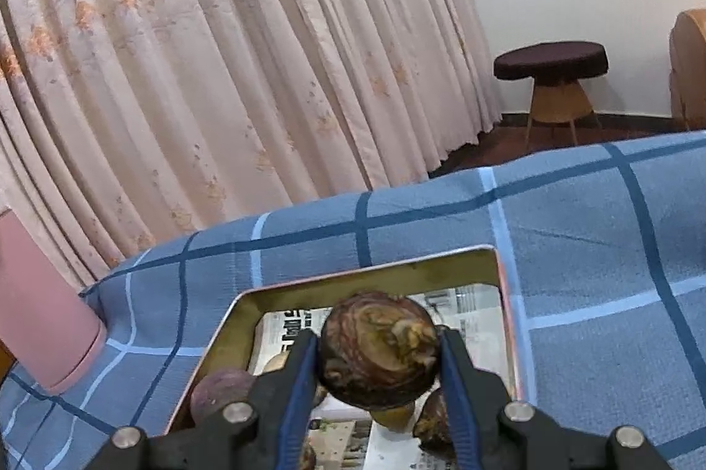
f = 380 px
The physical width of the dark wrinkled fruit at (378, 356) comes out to 3.4 centimetres.
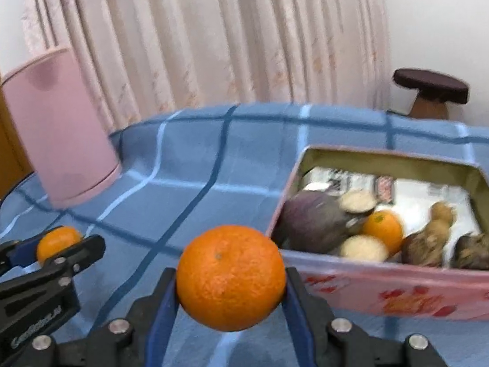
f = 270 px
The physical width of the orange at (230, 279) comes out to 4.4 centimetres.
